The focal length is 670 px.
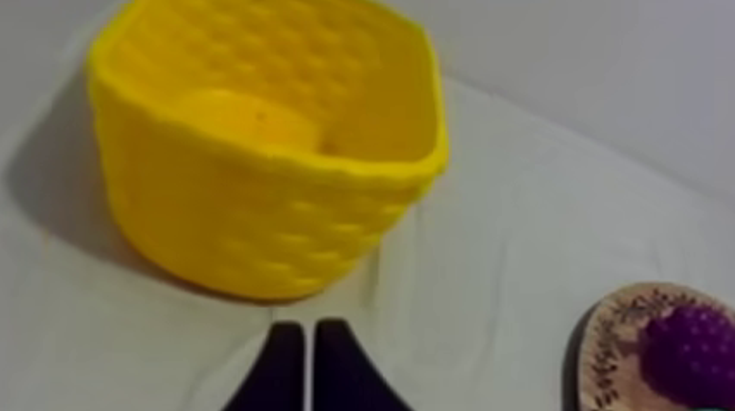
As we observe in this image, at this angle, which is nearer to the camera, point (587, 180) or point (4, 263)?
point (4, 263)

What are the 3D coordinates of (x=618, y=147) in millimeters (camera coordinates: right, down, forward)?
(305, -70, 767)

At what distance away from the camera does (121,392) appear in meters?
0.306

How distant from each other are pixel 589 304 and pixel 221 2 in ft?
1.207

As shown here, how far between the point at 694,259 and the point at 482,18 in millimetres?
340

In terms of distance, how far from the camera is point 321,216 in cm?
33.0

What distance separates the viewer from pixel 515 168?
63.2 centimetres

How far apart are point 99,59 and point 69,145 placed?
14.5 cm

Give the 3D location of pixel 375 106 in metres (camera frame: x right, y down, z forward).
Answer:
(0.006, -0.074, 0.494)

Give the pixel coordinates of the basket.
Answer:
(261, 142)

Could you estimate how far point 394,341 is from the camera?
404 mm

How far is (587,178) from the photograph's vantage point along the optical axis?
0.678 metres

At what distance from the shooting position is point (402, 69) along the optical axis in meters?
0.479

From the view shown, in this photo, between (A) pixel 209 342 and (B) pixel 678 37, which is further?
(B) pixel 678 37

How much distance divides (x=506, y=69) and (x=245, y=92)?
328mm

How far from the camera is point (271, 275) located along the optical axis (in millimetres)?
364

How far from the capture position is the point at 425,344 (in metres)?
0.412
